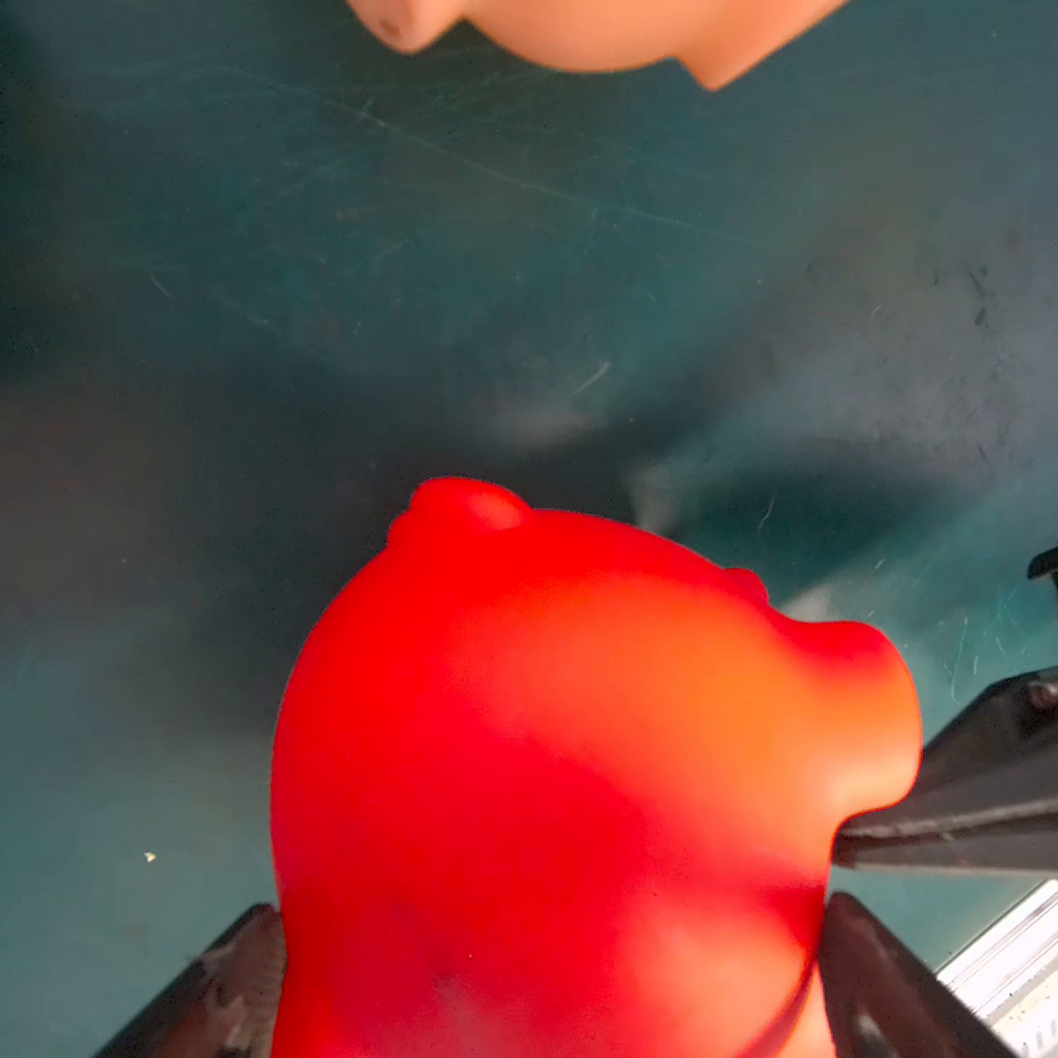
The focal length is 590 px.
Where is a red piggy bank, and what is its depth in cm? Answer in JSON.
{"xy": [578, 755], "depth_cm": 8.7}
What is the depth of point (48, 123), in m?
0.106
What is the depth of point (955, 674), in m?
0.233
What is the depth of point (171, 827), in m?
0.150
